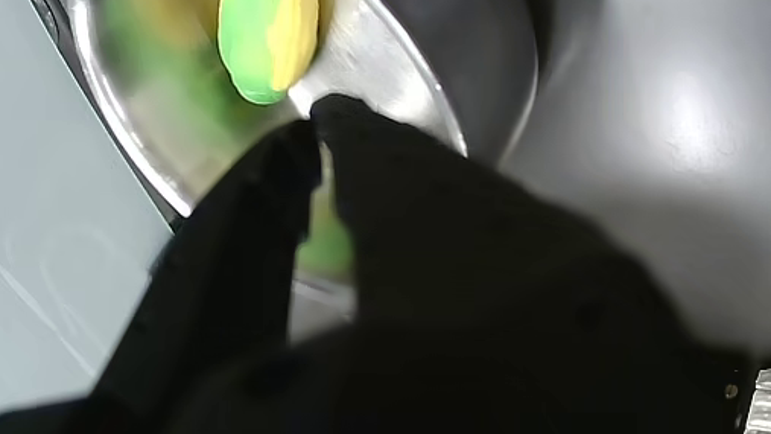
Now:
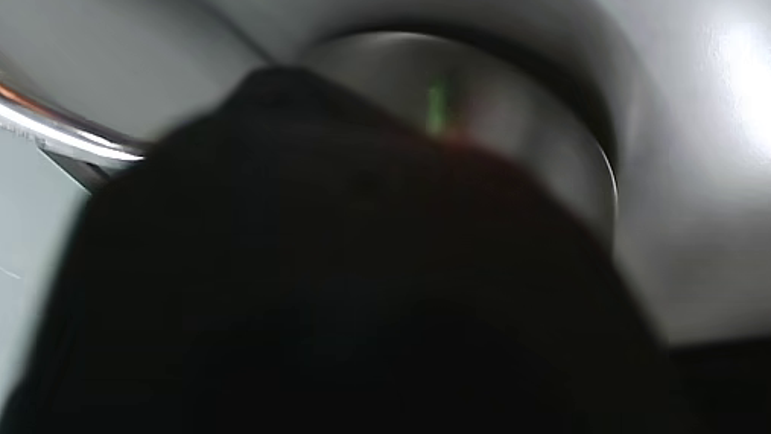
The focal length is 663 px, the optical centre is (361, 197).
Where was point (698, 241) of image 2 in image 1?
[608, 186]
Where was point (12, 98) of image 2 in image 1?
out of view
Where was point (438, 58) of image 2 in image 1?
out of view
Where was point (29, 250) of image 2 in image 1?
out of view
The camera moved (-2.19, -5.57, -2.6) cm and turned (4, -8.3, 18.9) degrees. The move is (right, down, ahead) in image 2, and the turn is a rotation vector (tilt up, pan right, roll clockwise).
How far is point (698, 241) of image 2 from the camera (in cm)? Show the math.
Match in image 1: (608, 186)
Lens distortion: too large to triangulate
Estimated depth ≈ 31.9 cm
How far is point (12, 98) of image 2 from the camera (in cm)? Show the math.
Match in image 1: out of view, so can't triangulate
Estimated depth ≈ 26.6 cm
